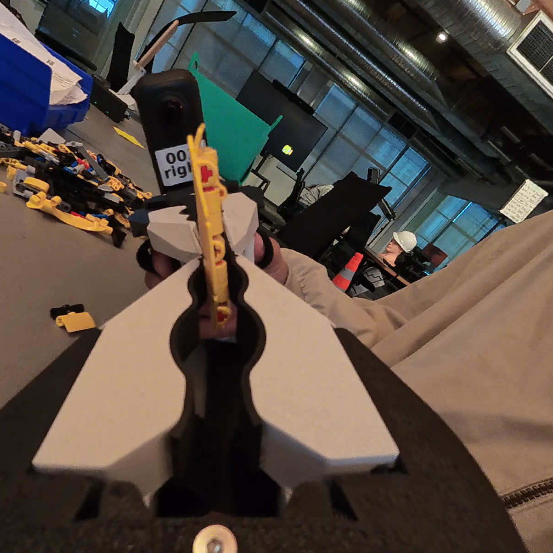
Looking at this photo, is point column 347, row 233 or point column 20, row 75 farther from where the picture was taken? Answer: point column 347, row 233
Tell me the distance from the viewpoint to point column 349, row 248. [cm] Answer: about 356.1 centimeters
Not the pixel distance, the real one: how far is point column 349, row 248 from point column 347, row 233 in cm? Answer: about 15.0 centimeters
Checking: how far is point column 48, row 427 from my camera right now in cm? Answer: about 6.3 centimeters
